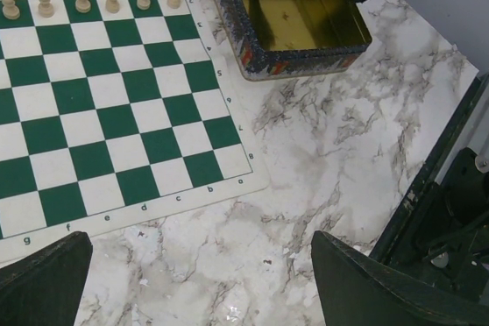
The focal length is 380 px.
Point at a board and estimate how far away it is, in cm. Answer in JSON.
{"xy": [79, 132], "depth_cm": 38.8}
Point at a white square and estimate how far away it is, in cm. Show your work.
Pixel: (4, 143)
Edges: (0, 125), (7, 159)
Size in the image = sqrt((7 - 0)^2 + (159 - 125)^2) = 35 px
True size: about 3.5 cm
Depth = focal length * true size / size in the image = 380 * 3.5 / 35 = 38.0 cm
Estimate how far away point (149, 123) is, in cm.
41.5
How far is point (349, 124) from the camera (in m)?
0.504
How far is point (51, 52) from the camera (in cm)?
40.6
